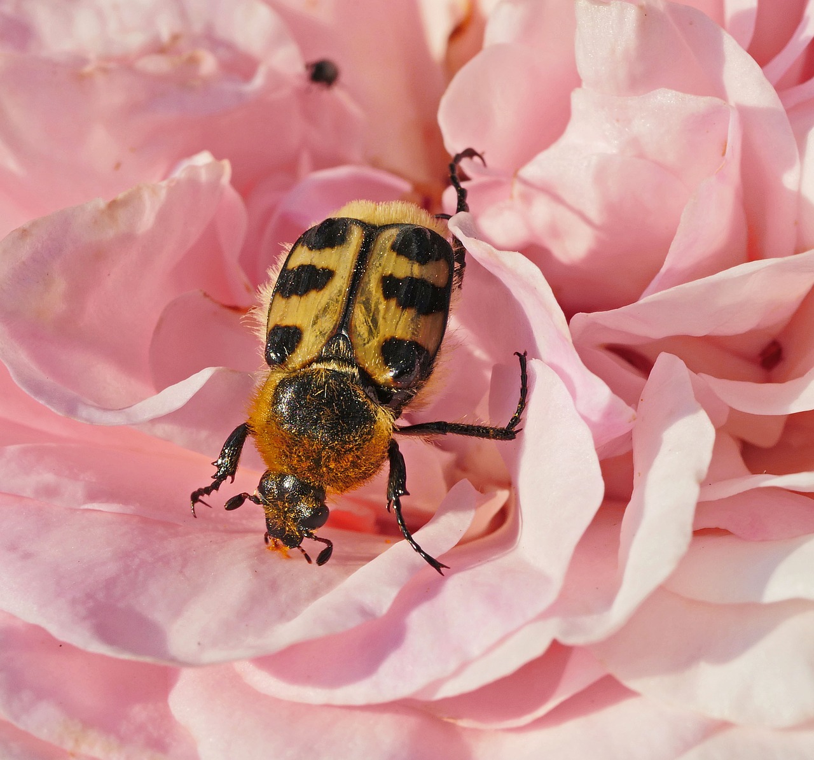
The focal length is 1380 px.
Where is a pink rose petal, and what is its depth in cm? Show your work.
Pixel: (465, 580)
Edge pixels: (320, 702), (592, 456)
Span in pixels = √((592 - 320)² + (702 - 456)²) = 367 px
Real span ≈ 1.4 cm
Depth = focal length × real span / span in pixels = 1380 × 1.4 / 367 = 5.3 cm
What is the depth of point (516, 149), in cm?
6.4
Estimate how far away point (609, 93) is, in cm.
5.6
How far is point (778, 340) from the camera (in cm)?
5.9
